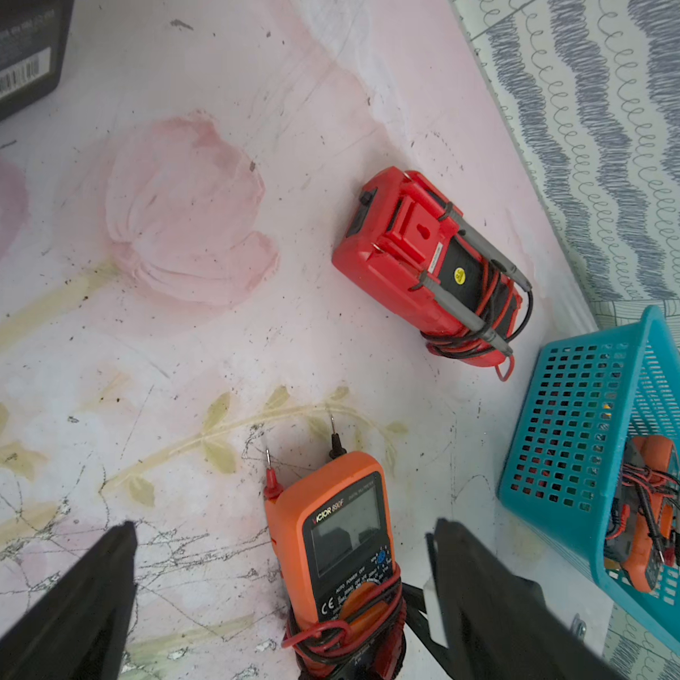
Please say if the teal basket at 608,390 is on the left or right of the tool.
Right.
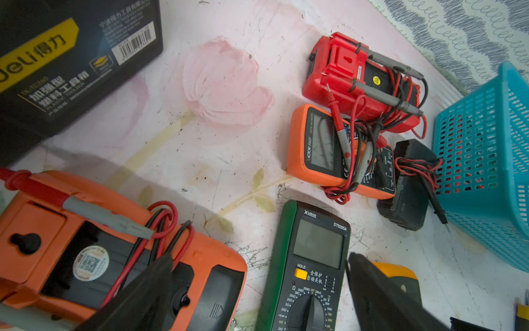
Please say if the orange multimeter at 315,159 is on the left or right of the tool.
Right.
